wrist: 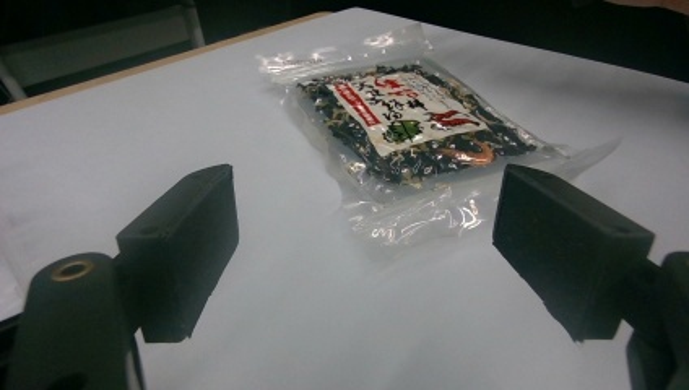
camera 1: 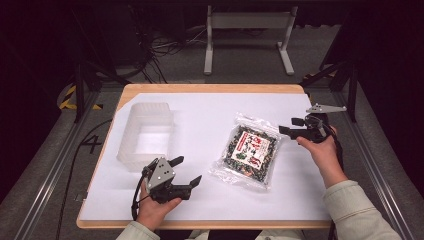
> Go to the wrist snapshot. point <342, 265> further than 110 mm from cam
yep
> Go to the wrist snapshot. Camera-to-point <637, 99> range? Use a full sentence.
Seen from the camera, point <637, 99> lies at a depth of 362 mm.
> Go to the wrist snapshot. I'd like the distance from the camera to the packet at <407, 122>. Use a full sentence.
From the lens, the packet at <407, 122> is about 287 mm away.
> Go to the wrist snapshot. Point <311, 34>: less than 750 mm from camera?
yep
